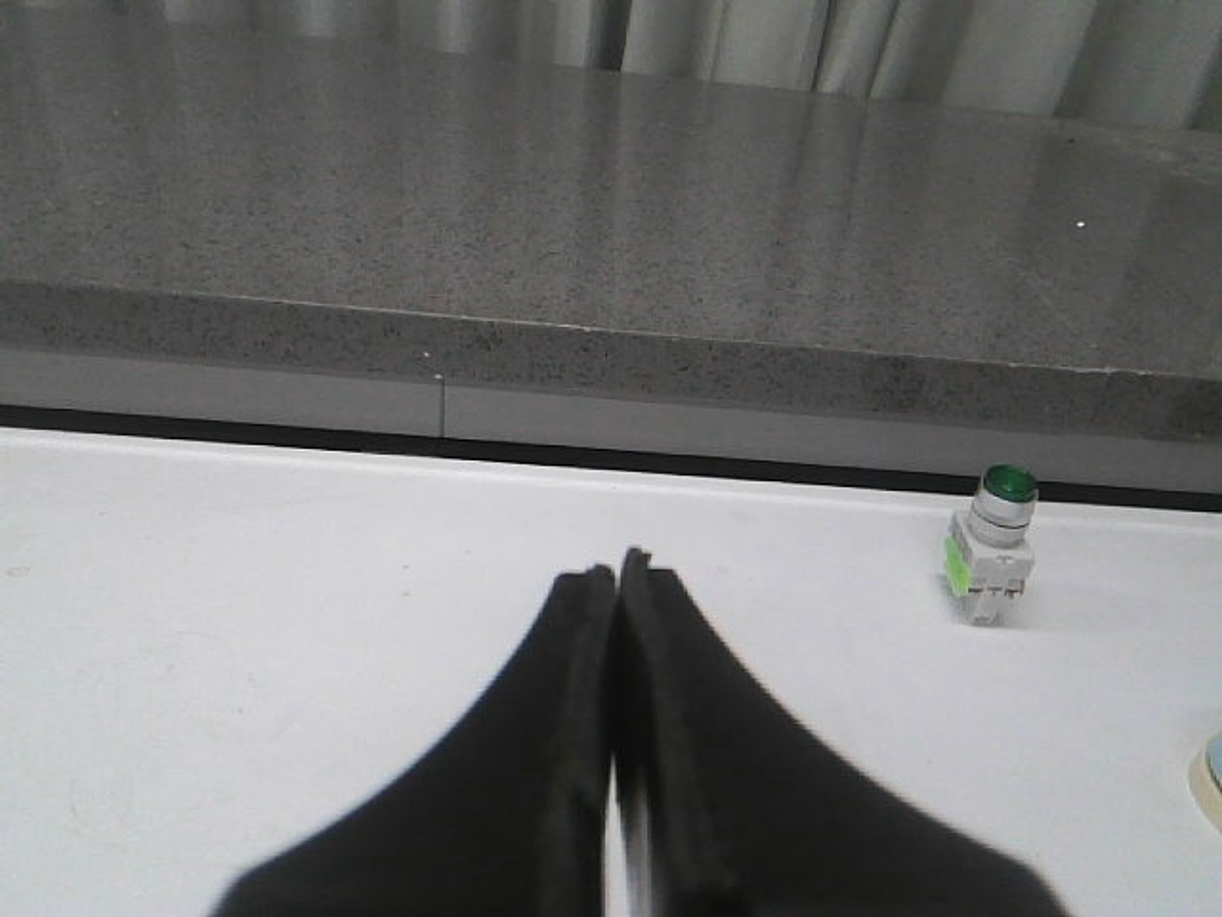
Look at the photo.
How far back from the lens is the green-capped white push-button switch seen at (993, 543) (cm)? 45.6 cm
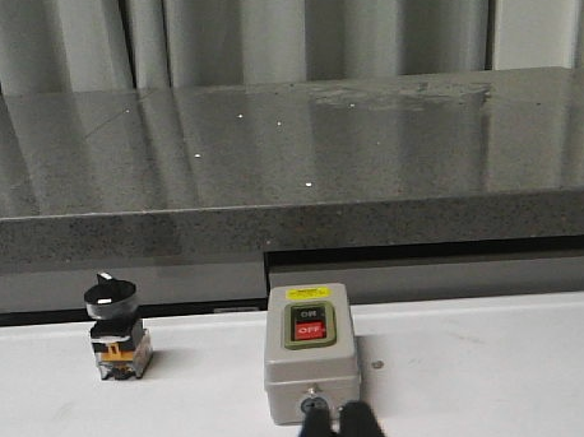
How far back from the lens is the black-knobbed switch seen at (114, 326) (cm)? 43.2 cm
